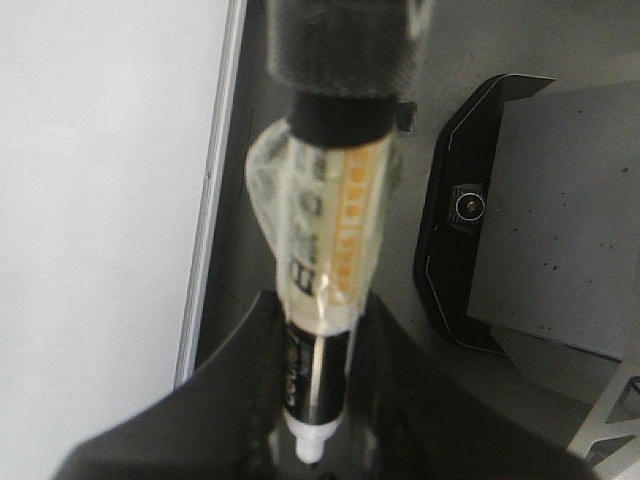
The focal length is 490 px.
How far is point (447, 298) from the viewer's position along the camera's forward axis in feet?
2.995

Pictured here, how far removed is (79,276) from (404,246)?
78.5 cm

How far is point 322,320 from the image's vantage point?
0.092 metres

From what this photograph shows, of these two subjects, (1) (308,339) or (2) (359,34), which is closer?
(2) (359,34)

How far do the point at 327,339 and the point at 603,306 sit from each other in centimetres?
52.3

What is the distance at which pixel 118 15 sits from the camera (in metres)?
0.333

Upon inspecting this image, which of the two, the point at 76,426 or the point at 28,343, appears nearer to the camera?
the point at 28,343

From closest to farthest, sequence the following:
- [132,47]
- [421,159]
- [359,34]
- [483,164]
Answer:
1. [359,34]
2. [132,47]
3. [483,164]
4. [421,159]

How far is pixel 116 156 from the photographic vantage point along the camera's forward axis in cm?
34.4

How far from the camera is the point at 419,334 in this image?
40.86 inches

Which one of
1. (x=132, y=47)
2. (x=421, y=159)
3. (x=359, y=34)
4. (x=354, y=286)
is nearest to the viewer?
(x=359, y=34)

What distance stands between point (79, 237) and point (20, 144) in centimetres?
7.0

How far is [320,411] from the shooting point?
0.350 feet

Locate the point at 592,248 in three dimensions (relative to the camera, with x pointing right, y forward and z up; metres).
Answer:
(0.302, 0.550, -0.034)

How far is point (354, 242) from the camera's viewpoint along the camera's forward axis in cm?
8.2

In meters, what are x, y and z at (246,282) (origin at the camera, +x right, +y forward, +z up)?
(-0.166, 1.093, -0.144)

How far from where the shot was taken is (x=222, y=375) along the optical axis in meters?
0.081

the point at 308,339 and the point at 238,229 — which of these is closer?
the point at 308,339

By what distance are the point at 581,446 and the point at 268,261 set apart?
774 millimetres

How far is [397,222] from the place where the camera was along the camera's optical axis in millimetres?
1044

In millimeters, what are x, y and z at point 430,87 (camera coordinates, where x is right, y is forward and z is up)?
(230, 1032, 273)

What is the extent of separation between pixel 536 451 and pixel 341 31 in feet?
0.192

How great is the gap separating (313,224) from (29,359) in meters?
0.315
